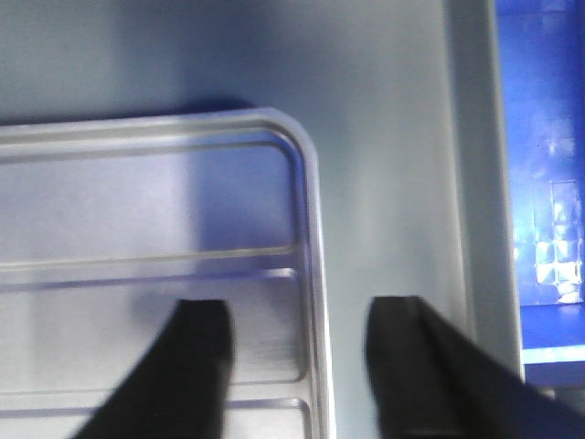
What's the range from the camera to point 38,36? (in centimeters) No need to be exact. Looks like 16 centimetres.
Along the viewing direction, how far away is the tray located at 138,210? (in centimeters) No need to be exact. The camera is 15 centimetres from the tray located at 138,210.
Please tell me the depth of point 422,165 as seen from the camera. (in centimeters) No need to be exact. I'd say 16 centimetres.
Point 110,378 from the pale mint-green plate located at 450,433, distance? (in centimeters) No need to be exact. The camera can't see the pale mint-green plate from here.
